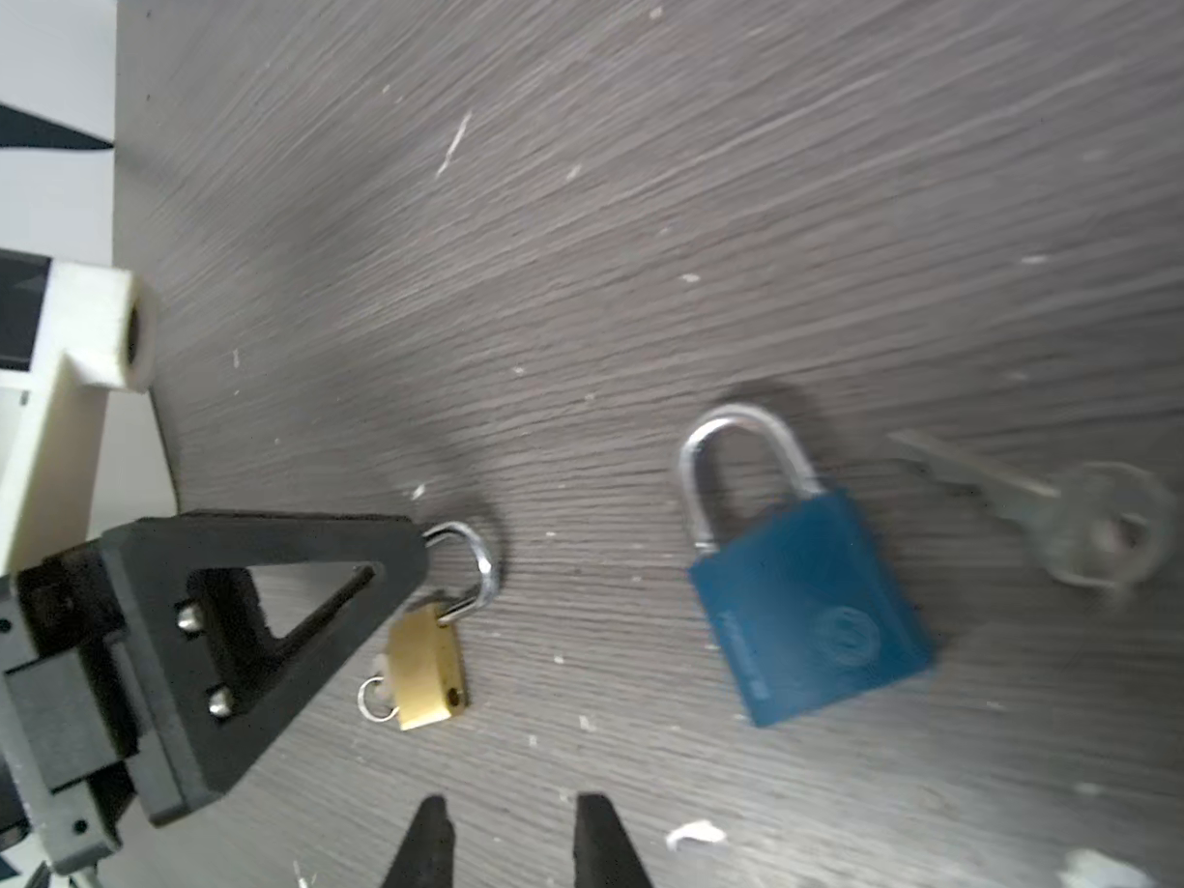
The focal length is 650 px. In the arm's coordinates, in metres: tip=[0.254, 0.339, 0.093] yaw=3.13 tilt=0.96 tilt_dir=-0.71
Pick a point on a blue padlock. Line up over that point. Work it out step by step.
Blue padlock: pixel (805, 614)
Where the gripper would land: (509, 829)
Error right in the picture ~ 0.017 m
Error up in the picture ~ 0.024 m
Picture right, in the arm's axes = (cos(yaw), sin(yaw)) = (cos(3.13), sin(3.13)) = (-1.000, 0.012)
Picture up, in the arm's axes = (-sin(yaw), cos(yaw)) = (-0.012, -1.000)
Move = error right * picture right + error up * picture up = 0.017 * (-1.000, 0.012) + 0.024 * (-0.012, -1.000) = (-0.017, -0.024) m
Target = tip + move = (0.254, 0.339) + (-0.017, -0.024) = (0.237, 0.315) m
Length of the move = sqrt((-0.017)**2 + (-0.024)**2) = 0.029 m
Already lined up (within 0.02 m)? 0.029 >= 0.02, so no
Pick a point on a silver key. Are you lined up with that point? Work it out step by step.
Silver key: pixel (1037, 498)
Where the gripper would land: (509, 829)
Error right in the picture ~ 0.051 m
Error up in the picture ~ 0.046 m
Picture right, in the arm's axes = (cos(yaw), sin(yaw)) = (cos(3.13), sin(3.13)) = (-1.000, 0.012)
Picture up, in the arm's axes = (-sin(yaw), cos(yaw)) = (-0.012, -1.000)
Move = error right * picture right + error up * picture up = 0.051 * (-1.000, 0.012) + 0.046 * (-0.012, -1.000) = (-0.052, -0.045) m
Target = tip + move = (0.254, 0.339) + (-0.052, -0.045) = (0.202, 0.294) m
Length of the move = sqrt((-0.052)**2 + (-0.045)**2) = 0.069 m
Lined up (within 0.02 m)? 0.069 >= 0.02, so no
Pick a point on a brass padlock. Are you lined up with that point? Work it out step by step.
Brass padlock: pixel (428, 674)
Where the gripper would land: (509, 829)
Error right in the picture ~ -0.107 m
Error up in the picture ~ -0.005 m (measured in the arm's xy plane; from this camera angle, the point appears above the landing spot)
Picture right, in the arm's axes = (cos(yaw), sin(yaw)) = (cos(3.13), sin(3.13)) = (-1.000, 0.012)
Picture up, in the arm's axes = (-sin(yaw), cos(yaw)) = (-0.012, -1.000)
Move = error right * picture right + error up * picture up = -0.107 * (-1.000, 0.012) + (-0.005) * (-0.012, -1.000) = (0.107, 0.004) m
Target = tip + move = (0.254, 0.339) + (0.107, 0.004) = (0.361, 0.343) m
Length of the move = sqrt(0.107**2 + 0.004**2) = 0.107 m
Lined up (within 0.02 m)? 0.107 >= 0.02, so no
